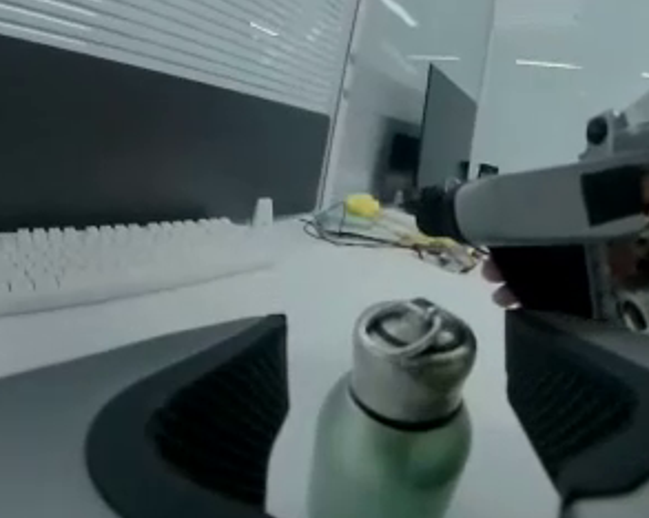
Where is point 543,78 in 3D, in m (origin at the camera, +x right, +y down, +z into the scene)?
(1.200, -0.945, 1.377)

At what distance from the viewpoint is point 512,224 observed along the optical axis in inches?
4.14

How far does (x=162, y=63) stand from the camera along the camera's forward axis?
0.444 m

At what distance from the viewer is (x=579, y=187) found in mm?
96

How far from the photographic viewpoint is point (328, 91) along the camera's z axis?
0.731 m

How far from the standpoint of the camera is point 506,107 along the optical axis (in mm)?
1551

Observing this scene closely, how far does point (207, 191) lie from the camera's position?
55.9 centimetres

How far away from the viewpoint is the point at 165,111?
0.443 meters

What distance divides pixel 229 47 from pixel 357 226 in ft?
1.473

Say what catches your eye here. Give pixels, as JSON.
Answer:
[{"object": "green bottle", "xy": [384, 479]}]

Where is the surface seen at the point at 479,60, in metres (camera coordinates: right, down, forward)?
(0.832, -1.058, 1.451)

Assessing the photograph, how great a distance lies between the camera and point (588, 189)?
0.095m

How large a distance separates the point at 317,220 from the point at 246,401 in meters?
0.670

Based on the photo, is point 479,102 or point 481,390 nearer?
point 481,390

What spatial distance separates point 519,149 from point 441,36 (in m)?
0.879

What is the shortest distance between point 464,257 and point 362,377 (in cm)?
51.0

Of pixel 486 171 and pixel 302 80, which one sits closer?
pixel 302 80

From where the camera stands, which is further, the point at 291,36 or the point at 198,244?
the point at 291,36
